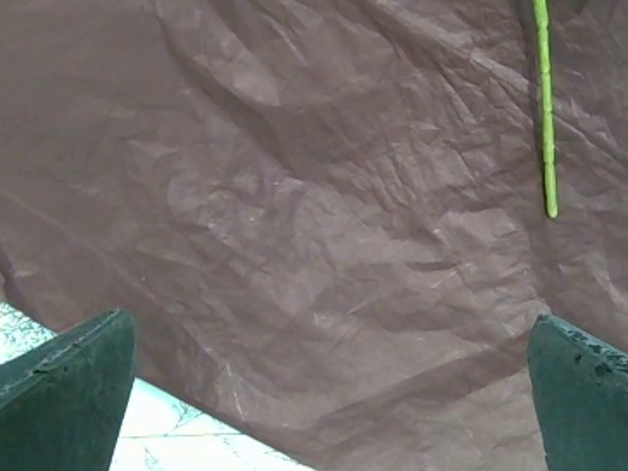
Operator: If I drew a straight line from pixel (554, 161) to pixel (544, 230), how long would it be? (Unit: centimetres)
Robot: The distance is about 4.7 cm.
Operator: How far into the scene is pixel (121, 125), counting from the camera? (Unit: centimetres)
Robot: Depth: 35.1 cm.
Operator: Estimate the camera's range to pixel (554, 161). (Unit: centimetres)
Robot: Looks like 42.1 cm.
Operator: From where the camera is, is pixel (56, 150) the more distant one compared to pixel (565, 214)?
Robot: no
